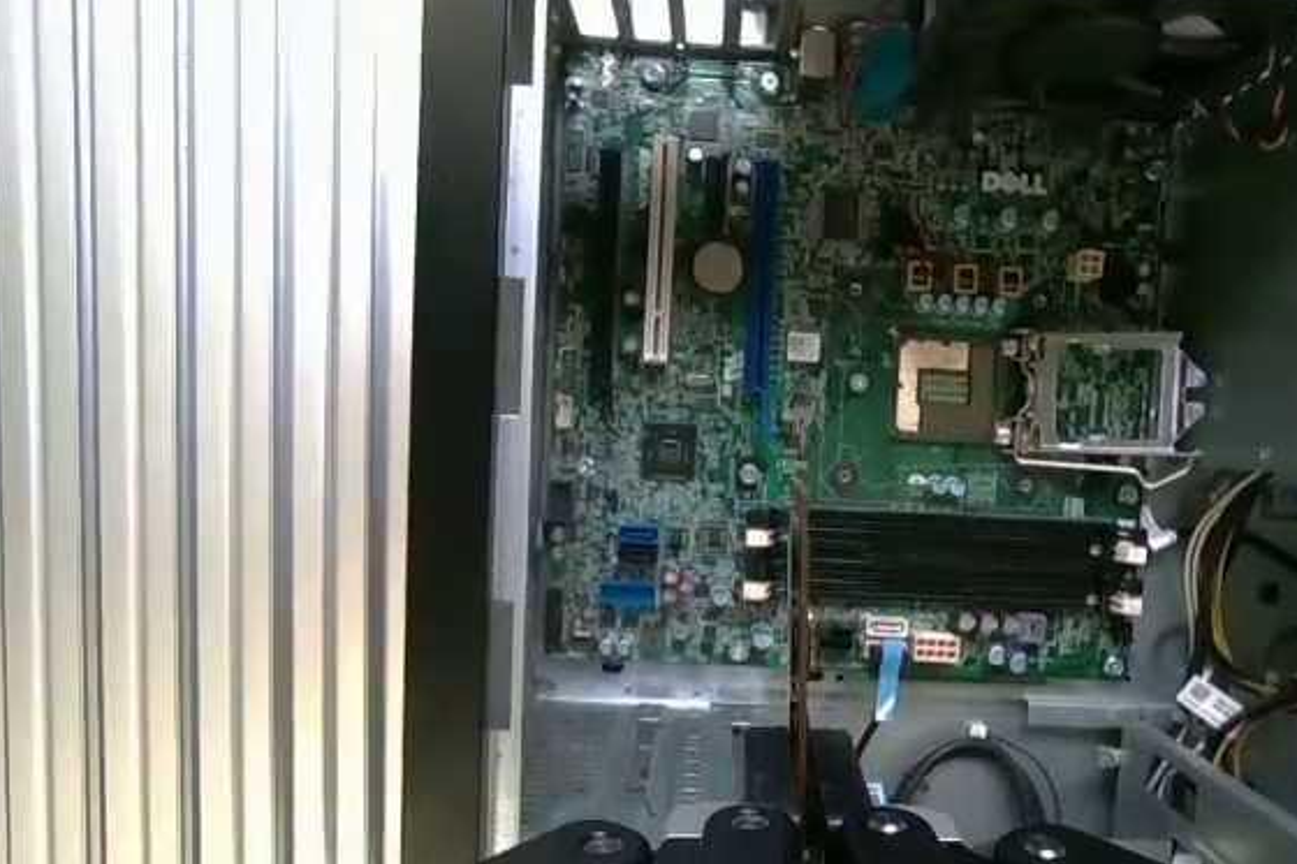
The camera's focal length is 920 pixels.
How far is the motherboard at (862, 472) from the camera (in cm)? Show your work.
True size ≈ 22.1 cm
Edge pixels: (852, 669), (881, 126)
Size in pixels = √((881 − 852)² + (669 − 126)²) = 544 px
Distance = focal length × true size / size in pixels = 920 × 22.1 / 544 = 37.4 cm
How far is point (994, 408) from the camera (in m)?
0.374
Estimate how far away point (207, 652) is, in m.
0.386
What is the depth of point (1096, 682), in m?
0.395
